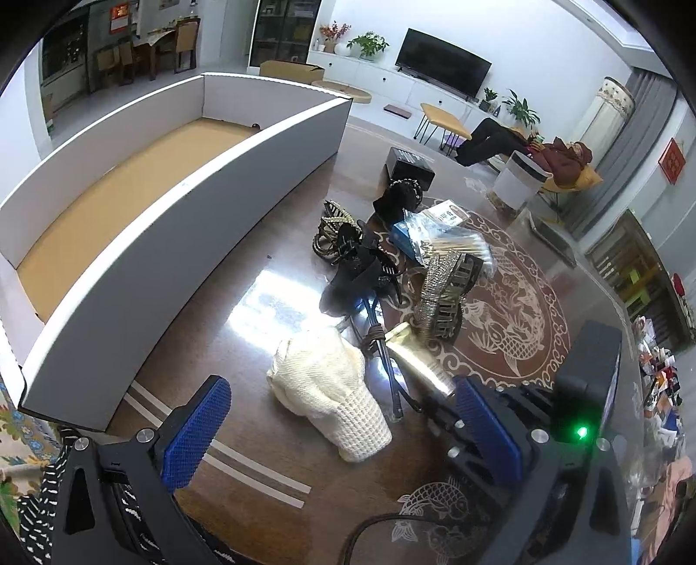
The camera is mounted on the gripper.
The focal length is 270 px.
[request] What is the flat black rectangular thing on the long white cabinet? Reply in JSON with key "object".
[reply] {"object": "television"}
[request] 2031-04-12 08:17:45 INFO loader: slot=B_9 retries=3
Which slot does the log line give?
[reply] Slot B_9
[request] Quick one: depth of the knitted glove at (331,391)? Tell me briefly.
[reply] Around 17.8 cm.
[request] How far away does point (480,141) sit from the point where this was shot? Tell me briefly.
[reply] Close to 156.2 cm.
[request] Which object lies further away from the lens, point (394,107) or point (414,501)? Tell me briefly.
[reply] Farther: point (394,107)
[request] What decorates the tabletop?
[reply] The brown tabletop has pale fish designs and an ornate patterned ring.
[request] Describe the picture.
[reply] A gripper hovers over a glossy brown table holding a cream knitted item, hair accessories and a big open box, with a living room and a reclining person behind.
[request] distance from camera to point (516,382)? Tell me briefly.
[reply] Around 27.4 cm.
